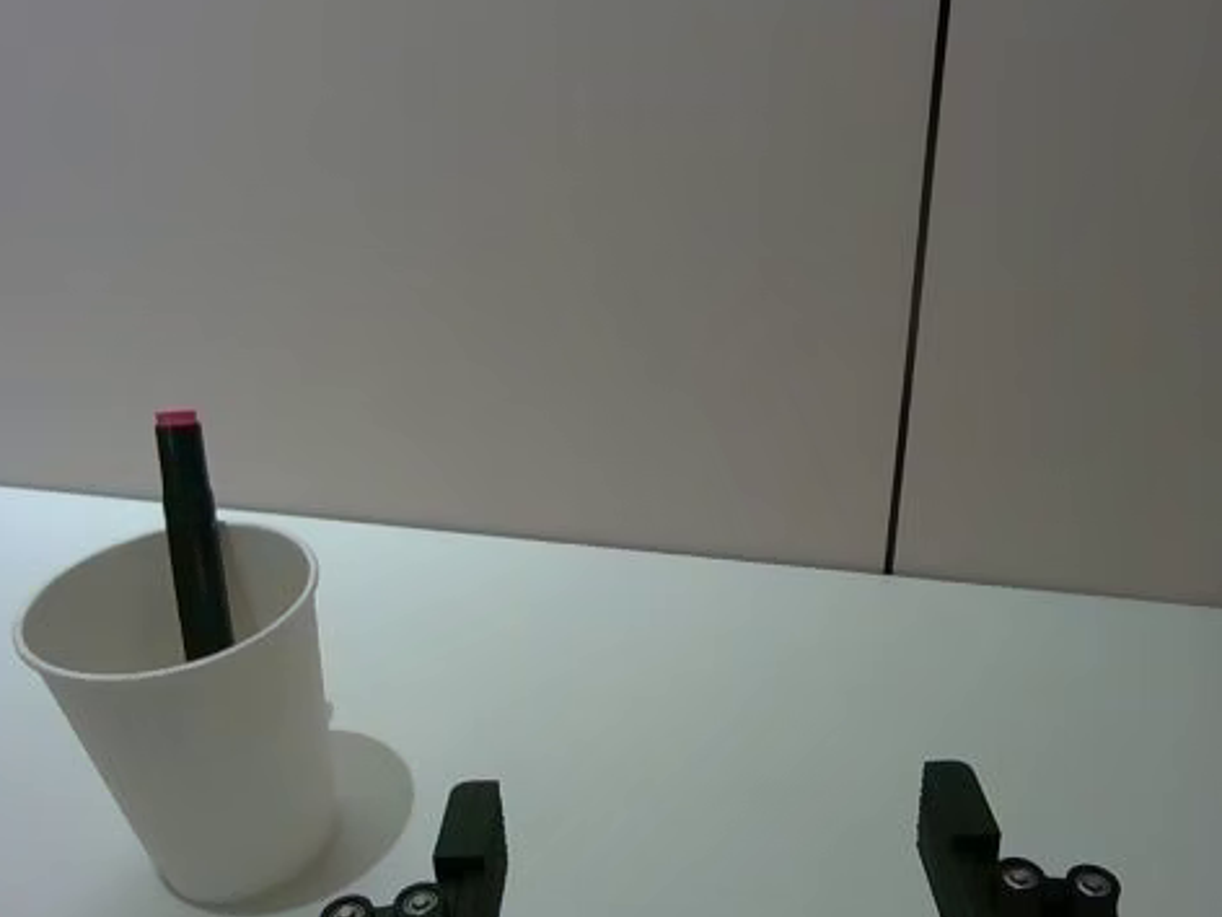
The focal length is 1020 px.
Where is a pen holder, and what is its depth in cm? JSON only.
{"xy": [211, 747], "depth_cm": 31.1}
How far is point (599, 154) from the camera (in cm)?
45.5
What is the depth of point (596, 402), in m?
0.520
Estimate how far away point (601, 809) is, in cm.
39.7
